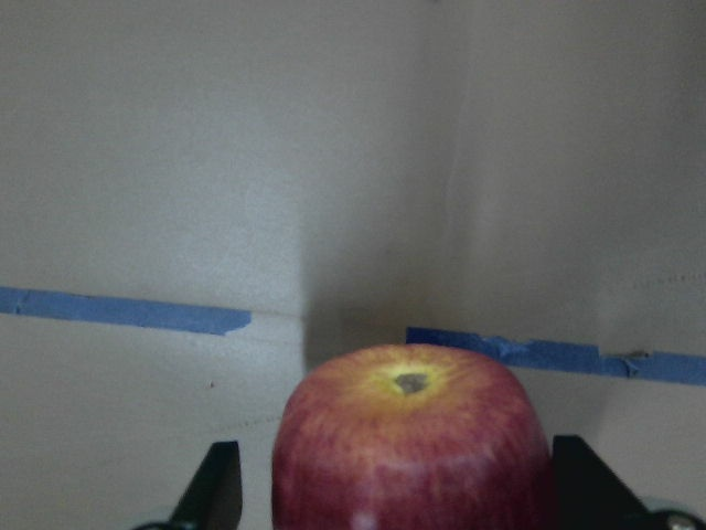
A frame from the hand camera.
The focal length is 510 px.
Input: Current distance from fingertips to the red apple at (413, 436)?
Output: around 1.9 in
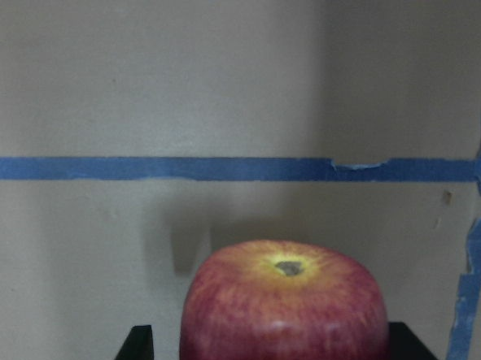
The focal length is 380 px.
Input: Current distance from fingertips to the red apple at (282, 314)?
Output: around 2.2 in
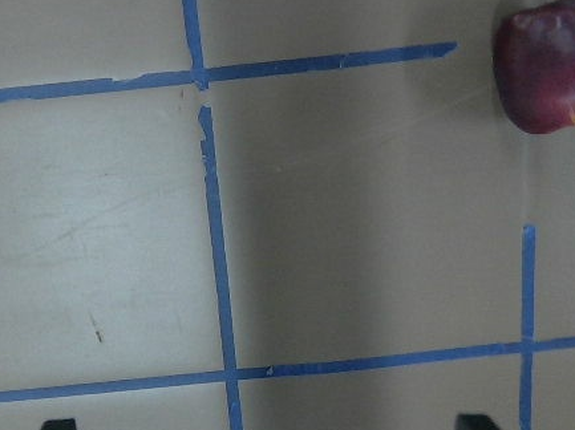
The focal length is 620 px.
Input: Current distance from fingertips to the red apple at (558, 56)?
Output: around 13.4 in
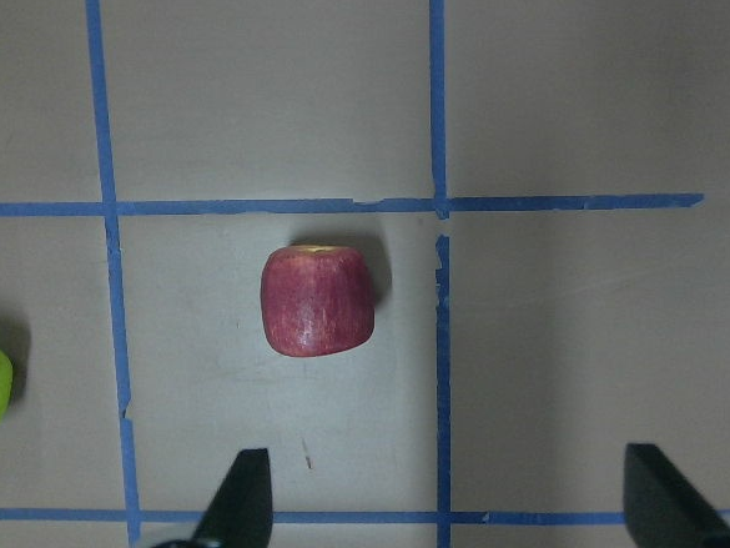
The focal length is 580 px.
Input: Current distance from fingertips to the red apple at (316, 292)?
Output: around 8.0 in
